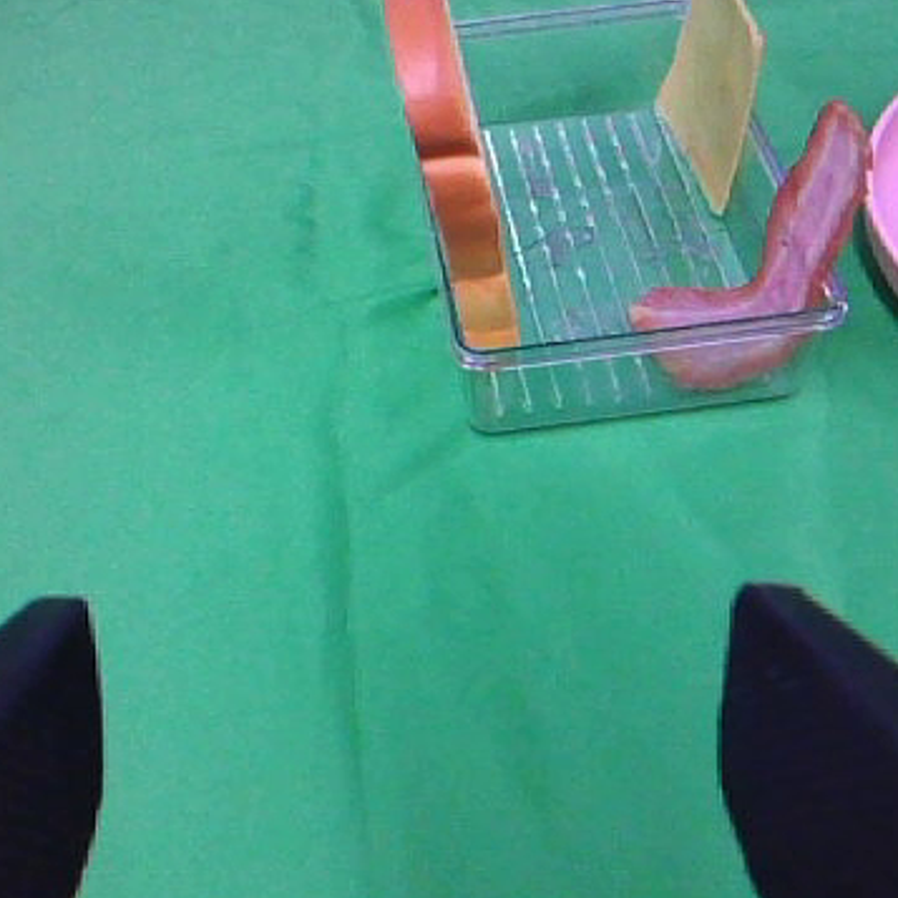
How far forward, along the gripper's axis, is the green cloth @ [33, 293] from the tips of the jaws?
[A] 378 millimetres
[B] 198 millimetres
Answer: [A]
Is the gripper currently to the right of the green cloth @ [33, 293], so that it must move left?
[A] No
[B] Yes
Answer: [B]
